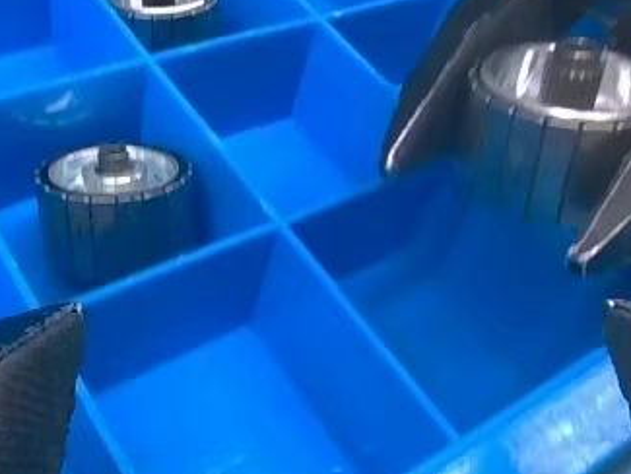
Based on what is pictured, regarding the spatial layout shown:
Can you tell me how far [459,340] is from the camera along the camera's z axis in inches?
7.55

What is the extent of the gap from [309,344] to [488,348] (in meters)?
0.051

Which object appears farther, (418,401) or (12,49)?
(12,49)

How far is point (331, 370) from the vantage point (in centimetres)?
16.4

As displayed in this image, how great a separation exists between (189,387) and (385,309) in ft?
0.175

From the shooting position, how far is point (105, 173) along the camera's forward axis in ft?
0.574

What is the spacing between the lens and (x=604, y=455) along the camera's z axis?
12.3cm

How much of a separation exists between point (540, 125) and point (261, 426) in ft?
0.284

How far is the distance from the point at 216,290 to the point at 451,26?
0.079m

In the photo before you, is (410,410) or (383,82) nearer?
(410,410)

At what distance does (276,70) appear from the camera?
0.215 metres

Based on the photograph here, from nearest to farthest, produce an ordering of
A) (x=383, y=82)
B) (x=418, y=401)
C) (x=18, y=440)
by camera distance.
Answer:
(x=18, y=440) → (x=418, y=401) → (x=383, y=82)

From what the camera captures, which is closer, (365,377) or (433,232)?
(365,377)

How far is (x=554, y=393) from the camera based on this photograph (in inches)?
5.02

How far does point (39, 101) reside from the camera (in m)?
0.175

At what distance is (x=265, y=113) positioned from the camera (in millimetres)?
223

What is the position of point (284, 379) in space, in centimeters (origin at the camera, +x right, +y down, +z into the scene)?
(-0.7, 3.4, 17.8)

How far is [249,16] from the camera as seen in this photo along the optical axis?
231 mm

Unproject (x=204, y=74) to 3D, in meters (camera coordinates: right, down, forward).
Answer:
(-0.029, -0.043, 0.201)

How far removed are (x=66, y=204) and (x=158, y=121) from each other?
3.6cm

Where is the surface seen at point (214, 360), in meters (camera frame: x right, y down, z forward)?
(-0.024, 0.029, 0.177)

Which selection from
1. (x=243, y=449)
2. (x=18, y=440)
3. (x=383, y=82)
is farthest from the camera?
(x=383, y=82)

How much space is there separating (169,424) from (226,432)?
13 millimetres
